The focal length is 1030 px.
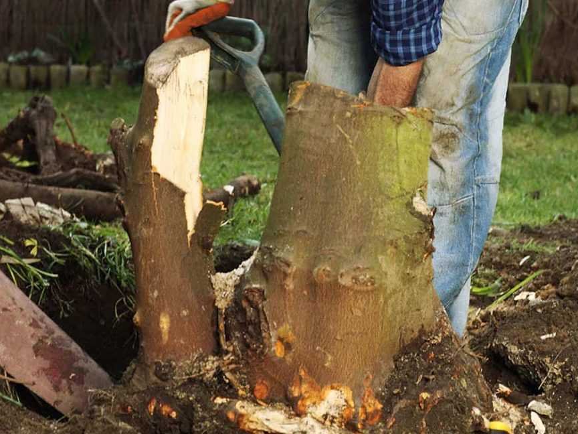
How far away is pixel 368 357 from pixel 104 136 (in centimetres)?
515

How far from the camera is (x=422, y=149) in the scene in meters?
2.33

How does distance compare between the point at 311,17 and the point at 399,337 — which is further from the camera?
the point at 311,17

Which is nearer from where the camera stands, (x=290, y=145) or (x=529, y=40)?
(x=290, y=145)

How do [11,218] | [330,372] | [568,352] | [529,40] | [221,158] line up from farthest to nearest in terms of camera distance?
1. [529,40]
2. [221,158]
3. [11,218]
4. [568,352]
5. [330,372]

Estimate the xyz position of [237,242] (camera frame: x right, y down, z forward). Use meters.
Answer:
(-0.20, 0.10, 3.94)

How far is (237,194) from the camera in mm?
5004

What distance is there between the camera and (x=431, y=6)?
2.45m

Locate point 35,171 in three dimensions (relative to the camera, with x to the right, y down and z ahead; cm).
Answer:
(-128, -23, 518)

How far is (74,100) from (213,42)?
6.12 meters

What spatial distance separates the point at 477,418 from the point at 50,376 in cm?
109

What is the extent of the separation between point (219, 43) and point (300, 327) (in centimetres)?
80

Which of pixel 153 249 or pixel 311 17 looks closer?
pixel 153 249

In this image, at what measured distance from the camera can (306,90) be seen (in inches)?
90.7

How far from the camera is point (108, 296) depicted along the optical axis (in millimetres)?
3496

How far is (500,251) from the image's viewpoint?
425 cm

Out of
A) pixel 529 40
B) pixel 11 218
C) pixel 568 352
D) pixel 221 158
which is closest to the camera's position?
pixel 568 352

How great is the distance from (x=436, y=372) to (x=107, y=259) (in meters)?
1.55

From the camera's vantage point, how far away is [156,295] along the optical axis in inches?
93.9

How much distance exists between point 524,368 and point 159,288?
1.07 meters

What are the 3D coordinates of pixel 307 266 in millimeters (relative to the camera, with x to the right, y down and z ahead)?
(41, 109, 2283)

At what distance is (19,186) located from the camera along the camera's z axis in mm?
4370

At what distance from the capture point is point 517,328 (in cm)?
302
